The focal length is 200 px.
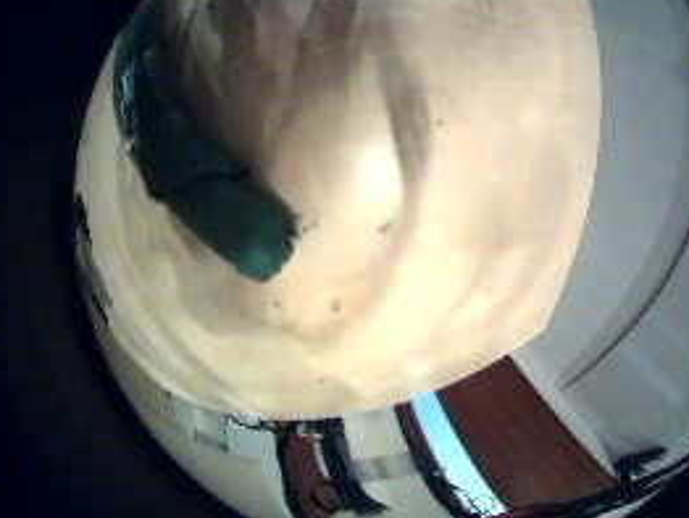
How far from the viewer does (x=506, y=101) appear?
0.179 feet

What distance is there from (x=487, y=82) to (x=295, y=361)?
23.8 centimetres

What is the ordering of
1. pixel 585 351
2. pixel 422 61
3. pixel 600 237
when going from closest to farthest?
pixel 422 61 → pixel 600 237 → pixel 585 351

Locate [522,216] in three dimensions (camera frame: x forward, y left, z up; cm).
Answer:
(9.5, -11.9, 2.3)

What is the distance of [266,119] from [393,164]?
0.192 feet

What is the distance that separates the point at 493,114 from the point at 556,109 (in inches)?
2.34

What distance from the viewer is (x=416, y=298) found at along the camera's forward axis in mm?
132

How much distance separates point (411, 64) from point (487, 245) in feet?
0.390

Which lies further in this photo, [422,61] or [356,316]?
[356,316]

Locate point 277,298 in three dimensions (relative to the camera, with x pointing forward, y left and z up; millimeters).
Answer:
(129, 42, -25)

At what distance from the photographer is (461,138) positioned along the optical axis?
0.230 ft

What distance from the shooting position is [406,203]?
92mm

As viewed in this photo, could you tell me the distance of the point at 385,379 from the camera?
0.683ft

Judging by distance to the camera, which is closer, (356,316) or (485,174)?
(485,174)

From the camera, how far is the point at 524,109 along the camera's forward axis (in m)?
0.054

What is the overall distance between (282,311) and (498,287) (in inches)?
6.53

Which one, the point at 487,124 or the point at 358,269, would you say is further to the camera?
the point at 358,269

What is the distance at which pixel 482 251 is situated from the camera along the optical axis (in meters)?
0.111

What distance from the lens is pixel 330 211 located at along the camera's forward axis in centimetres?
9.5

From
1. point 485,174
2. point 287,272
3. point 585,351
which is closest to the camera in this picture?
point 485,174

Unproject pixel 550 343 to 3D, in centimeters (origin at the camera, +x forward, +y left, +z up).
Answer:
(65.9, -100.1, -56.1)

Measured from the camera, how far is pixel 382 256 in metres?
0.110

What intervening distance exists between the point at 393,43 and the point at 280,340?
0.193 metres
